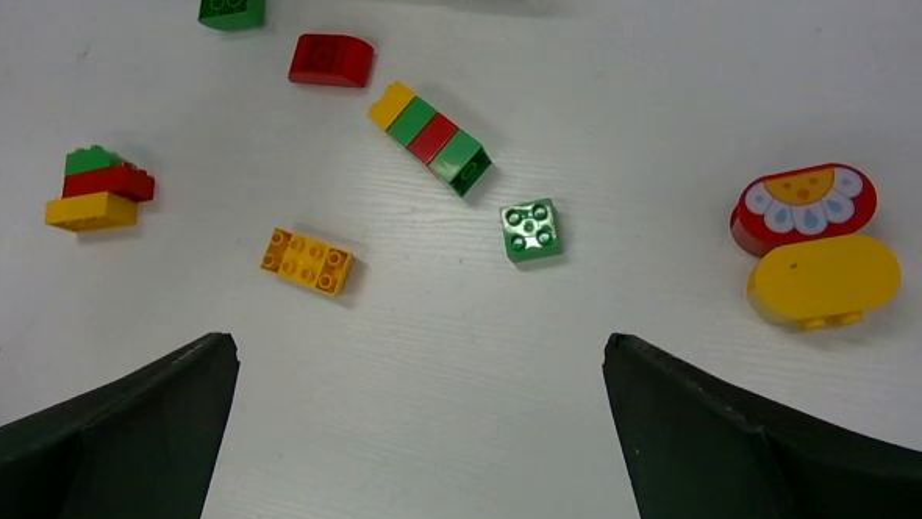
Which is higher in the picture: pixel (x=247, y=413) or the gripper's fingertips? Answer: The gripper's fingertips
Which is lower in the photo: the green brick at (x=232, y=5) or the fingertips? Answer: The fingertips
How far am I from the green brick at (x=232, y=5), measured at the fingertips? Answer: About 42.9 cm
